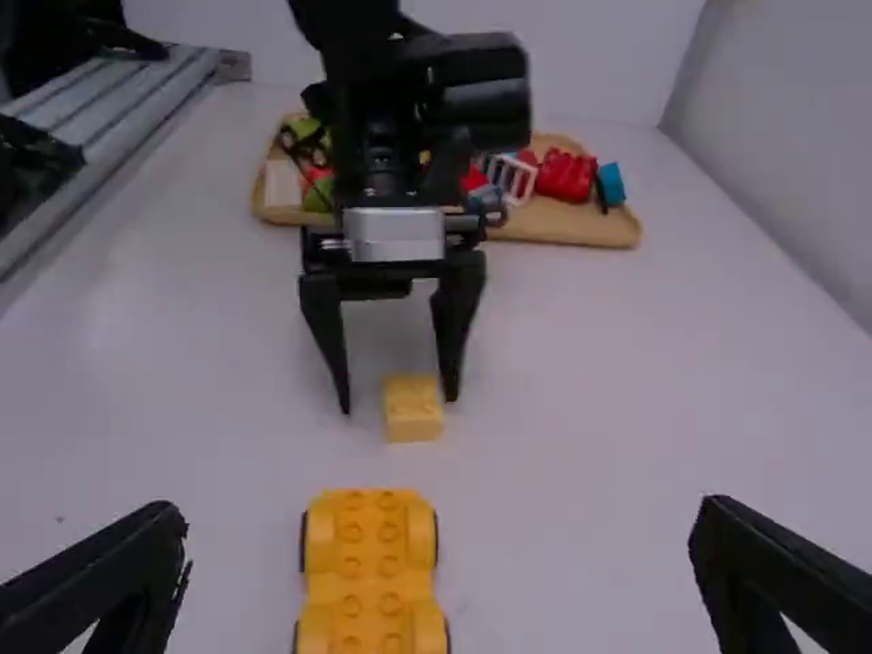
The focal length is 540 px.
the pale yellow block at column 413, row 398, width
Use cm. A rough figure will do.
3 cm
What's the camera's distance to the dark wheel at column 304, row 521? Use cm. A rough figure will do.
24 cm
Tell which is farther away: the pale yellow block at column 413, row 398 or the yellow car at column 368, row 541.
the pale yellow block
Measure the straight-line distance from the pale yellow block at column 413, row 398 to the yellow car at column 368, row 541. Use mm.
92 mm
